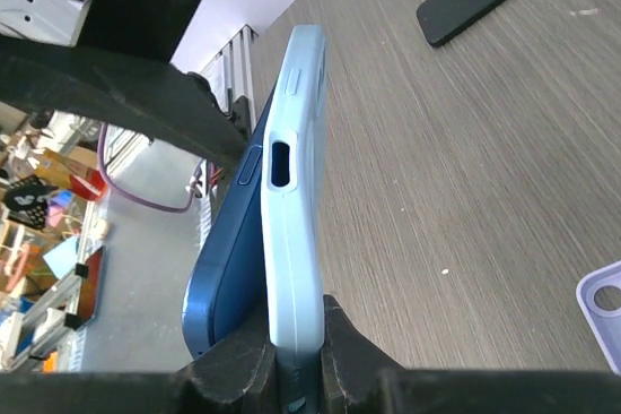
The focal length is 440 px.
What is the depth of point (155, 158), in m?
0.89
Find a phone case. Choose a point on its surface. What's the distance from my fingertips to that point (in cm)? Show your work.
Where the fingertips would meet: at (299, 305), depth ≈ 14.9 cm
Phone case: at (295, 141), depth ≈ 11.7 cm
Forward = object depth − fingertip depth = 11.7 − 14.9 = -3.2 cm
Right of the fingertips ≈ -0.1 cm
Down from the fingertips ≈ -4.7 cm
Straight-line distance = √(forward² + right² + down²) = √((-3.2)² + (-0.1)² + (-4.7)²) = 5.7 cm
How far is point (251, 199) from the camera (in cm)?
12.2
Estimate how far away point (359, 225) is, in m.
0.44
